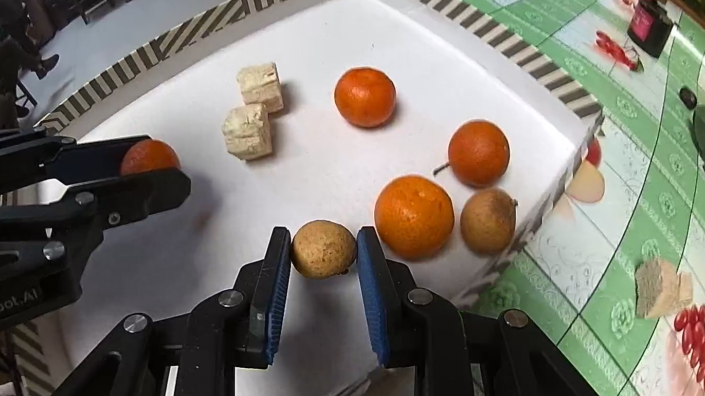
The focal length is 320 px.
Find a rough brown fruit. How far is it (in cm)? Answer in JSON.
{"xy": [323, 248], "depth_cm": 11.0}
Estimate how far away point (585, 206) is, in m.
0.129
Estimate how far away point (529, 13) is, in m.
0.247
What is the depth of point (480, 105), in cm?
17.1
